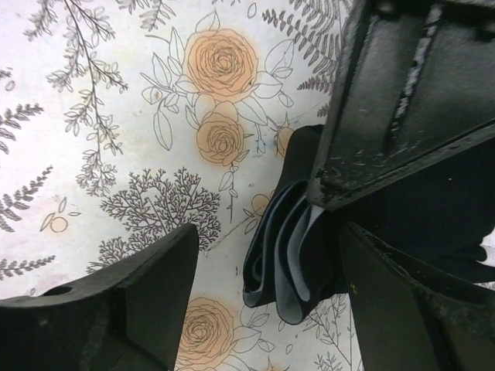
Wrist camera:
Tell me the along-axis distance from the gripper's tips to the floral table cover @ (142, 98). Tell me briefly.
Approx. 6.3 centimeters.
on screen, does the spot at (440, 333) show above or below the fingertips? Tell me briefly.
In the photo, the spot at (440, 333) is below the fingertips.
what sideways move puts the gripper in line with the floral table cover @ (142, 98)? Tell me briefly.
Around 6.5 centimeters to the left.
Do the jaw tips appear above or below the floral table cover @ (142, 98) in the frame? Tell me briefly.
In the frame, the jaw tips are below the floral table cover @ (142, 98).
